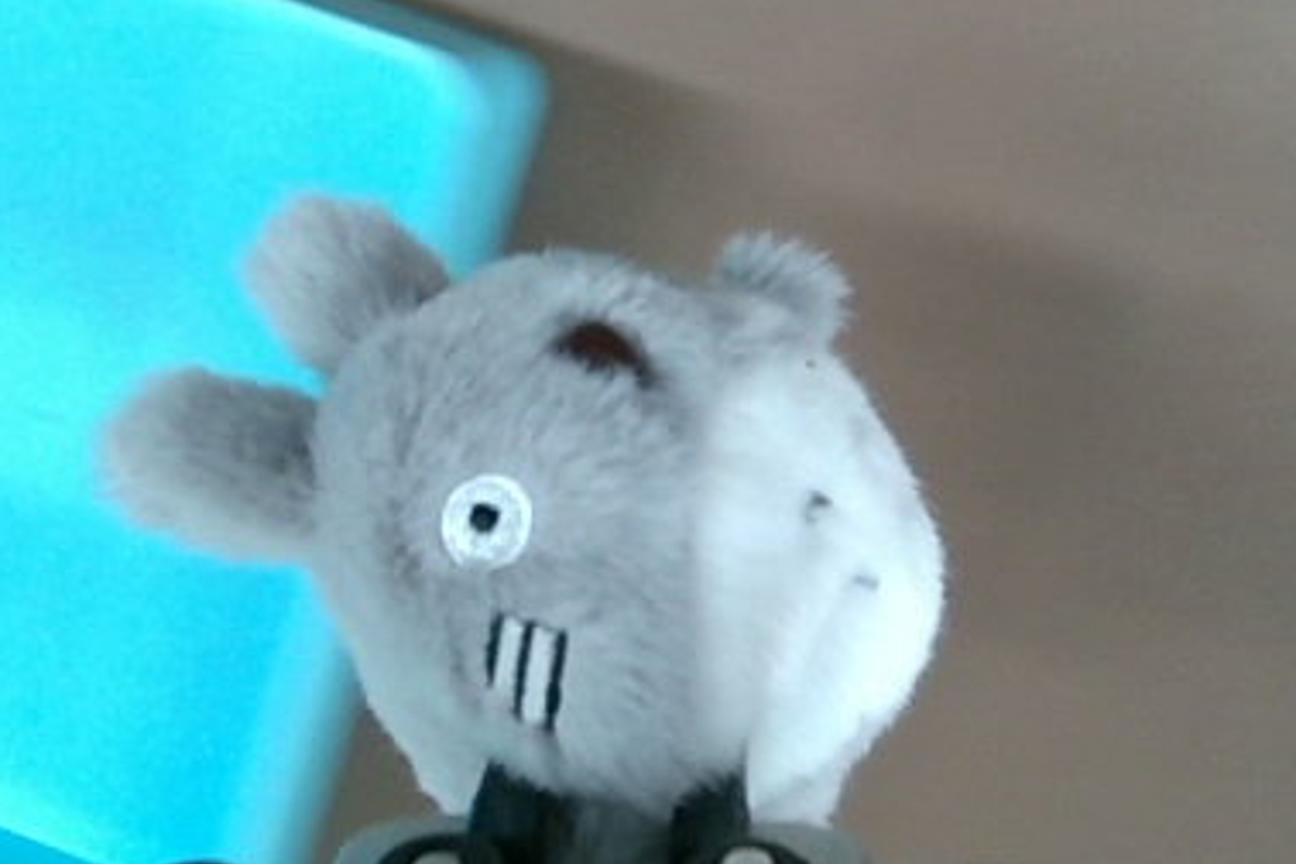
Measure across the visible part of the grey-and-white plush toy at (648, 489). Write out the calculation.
Actual size ≈ 6.2 cm
Edges: (365, 691), (834, 357)
Size in the image = √((834 − 365)² + (691 − 357)²) = 576 px
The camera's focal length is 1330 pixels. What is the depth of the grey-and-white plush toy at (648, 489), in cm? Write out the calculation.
Distance = focal length × actual size ÷ size in the image = 1330 × 6.2 ÷ 576 = 14.3 cm
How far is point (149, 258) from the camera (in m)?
0.383
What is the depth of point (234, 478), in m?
0.153
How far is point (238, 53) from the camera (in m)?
0.364
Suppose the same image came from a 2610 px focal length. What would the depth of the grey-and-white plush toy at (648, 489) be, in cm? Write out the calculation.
Distance = focal length × actual size ÷ size in the image = 2610 × 6.2 ÷ 576 = 28.1 cm
